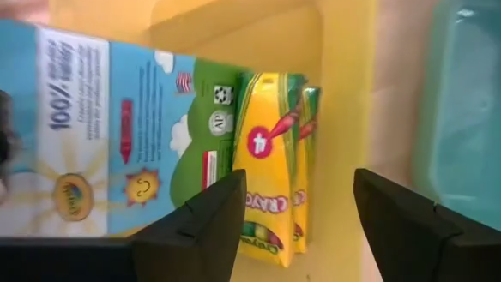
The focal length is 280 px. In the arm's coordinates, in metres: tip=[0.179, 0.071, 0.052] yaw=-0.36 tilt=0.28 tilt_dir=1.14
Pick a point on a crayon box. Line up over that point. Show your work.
Crayon box: pixel (274, 166)
Spot straight below the gripper: (297, 167)
Error right in the image ≈ -0.011 m
Error up in the image ≈ 0.001 m
Image right, in the arm's axes = (cos(yaw), sin(yaw)) = (cos(-0.36), sin(-0.36)) = (0.936, -0.352)
Image up, in the arm's axes = (-sin(yaw), cos(yaw)) = (0.352, 0.936)
Move = error right × image right + error up × image up = -0.011 × (0.936, -0.352) + 0.001 × (0.352, 0.936) = (-0.010, 0.005) m
New position = tip + move = (0.179, 0.071) + (-0.010, 0.005) = (0.169, 0.076) m
Length of the move = √((-0.010)² + 0.005²) = 0.011 m
Already lined up (within 0.02 m)? 0.011 < 0.02, so yes
